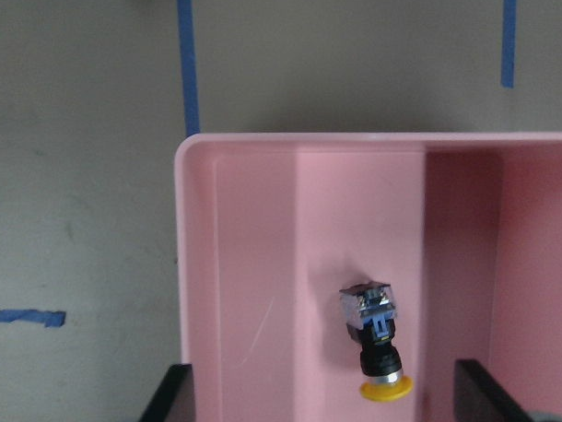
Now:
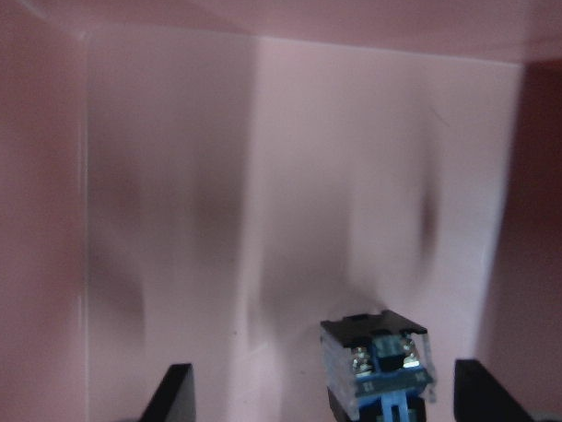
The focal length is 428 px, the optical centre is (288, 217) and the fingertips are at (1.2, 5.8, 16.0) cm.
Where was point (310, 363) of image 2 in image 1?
[335, 313]
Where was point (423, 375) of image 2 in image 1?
[390, 305]
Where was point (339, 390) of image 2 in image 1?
[352, 319]
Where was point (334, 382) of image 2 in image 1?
[349, 317]
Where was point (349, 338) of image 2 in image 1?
[355, 292]
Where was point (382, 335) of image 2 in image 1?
[370, 289]
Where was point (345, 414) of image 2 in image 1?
[356, 328]
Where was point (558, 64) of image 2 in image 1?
[440, 151]
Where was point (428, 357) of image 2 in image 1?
[392, 298]
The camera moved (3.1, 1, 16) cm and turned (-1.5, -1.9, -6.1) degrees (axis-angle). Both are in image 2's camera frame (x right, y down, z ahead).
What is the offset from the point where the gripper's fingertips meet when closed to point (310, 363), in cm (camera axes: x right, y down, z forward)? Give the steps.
Match in image 1: (335, 313)
Lens distortion: small
Without the rotation = (335, 313) rotated by (1.5, 1.9, 6.1) degrees = (339, 307)
Parallax in y = 307 - 363 = -56 px
Pixels from centre = 307 - 217 = 90 px
Depth = (focal length × move down - pixels from centre × move ahead) / parallax = (428 × 1 - 90 × 16) / (-56) = (428 - 1440) / (-56) = -1012 / (-56) = 18.1 cm
Right of the camera = (x - centre x) × depth / focal length = (310 - 288) × 18.1 / 428 = 0.9 cm
Down from the camera = (y - centre y) × depth / focal length = (363 - 217) × 18.1 / 428 = 6.2 cm
From the fingertips = (right, down, depth) - fingertips = (0.9, 6.2, 18.1) - (1.2, 5.8, 16.0) = (-0.3, 0.4, 2.1) cm
Between the fingers? no
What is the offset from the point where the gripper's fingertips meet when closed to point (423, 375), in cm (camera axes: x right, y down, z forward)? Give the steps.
Match in image 1: (390, 305)
Lens distortion: small
Without the rotation = (390, 305) rotated by (1.5, 1.9, 6.1) degrees = (395, 305)
Parallax in y = 305 - 375 = -70 px
Pixels from centre = 305 - 217 = 88 px
Depth = (focal length × move down - pixels from centre × move ahead) / parallax = (428 × 1 - 88 × 16) / (-70) = (428 - 1408) / (-70) = -980 / (-70) = 14.0 cm
Right of the camera = (x - centre x) × depth / focal length = (423 - 288) × 14.0 / 428 = 4.4 cm
Down from the camera = (y - centre y) × depth / focal length = (375 - 217) × 14.0 / 428 = 5.2 cm
From the fingertips = (right, down, depth) - fingertips = (4.4, 5.2, 14.0) - (1.2, 5.8, 16.0) = (3.2, -0.6, -2.0) cm
Between the fingers? maybe
